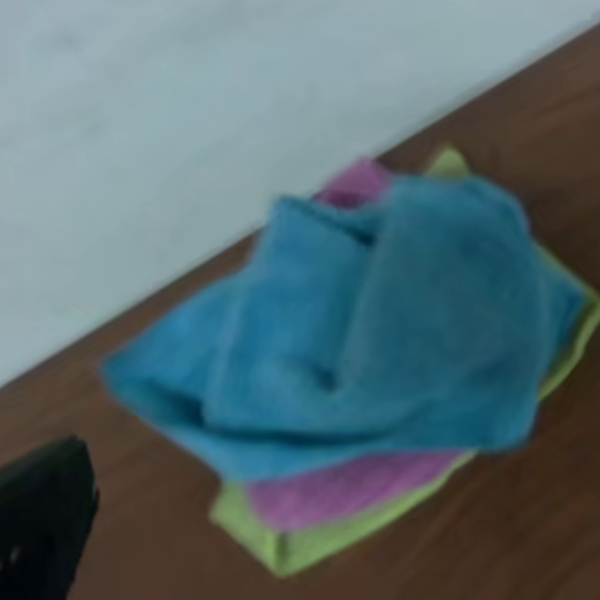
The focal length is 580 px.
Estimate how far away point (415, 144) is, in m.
0.411
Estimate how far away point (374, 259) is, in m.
0.264
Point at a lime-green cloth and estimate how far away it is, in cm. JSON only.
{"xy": [287, 549], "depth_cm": 28.3}
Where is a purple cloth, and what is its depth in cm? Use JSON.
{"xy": [300, 501], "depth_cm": 27.0}
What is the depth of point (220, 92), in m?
0.373
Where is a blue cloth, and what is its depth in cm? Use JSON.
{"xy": [370, 346], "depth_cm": 25.4}
